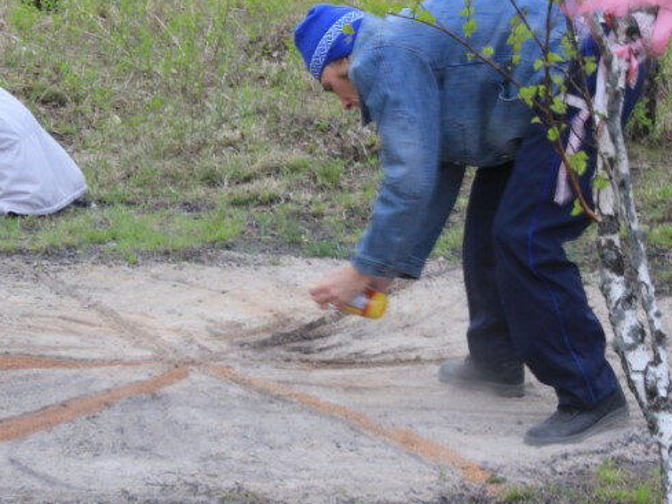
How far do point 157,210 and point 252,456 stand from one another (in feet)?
12.6

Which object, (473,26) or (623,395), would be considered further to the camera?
(623,395)

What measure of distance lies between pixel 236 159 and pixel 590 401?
481 cm

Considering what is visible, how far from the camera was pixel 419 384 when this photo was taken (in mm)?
4879

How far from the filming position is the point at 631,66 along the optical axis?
122 inches

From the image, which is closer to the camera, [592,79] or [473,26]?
[473,26]

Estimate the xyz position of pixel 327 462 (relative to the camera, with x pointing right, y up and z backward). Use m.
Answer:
(-0.03, -0.77, -4.03)

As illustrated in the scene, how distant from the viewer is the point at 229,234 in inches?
275

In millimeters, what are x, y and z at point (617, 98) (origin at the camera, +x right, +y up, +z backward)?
(572, 312, -2298)

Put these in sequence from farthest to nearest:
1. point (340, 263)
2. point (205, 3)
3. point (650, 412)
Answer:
point (205, 3) > point (340, 263) > point (650, 412)

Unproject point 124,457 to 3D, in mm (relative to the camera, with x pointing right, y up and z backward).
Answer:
(-777, -757, -4025)

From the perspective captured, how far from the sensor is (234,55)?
10.1m

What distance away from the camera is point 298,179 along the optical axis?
8.13 meters

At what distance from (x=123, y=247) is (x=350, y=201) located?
5.80ft

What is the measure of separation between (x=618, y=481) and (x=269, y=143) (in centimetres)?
550

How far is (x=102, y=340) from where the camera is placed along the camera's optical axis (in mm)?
5156

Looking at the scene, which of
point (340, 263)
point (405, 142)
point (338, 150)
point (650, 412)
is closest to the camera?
point (650, 412)

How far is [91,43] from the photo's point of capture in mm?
10446

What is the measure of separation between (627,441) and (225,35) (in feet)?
23.0

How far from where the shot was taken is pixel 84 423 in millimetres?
4273

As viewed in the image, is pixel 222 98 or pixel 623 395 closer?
pixel 623 395

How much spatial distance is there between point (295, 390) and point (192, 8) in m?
6.38

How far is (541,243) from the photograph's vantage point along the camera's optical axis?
3962 millimetres
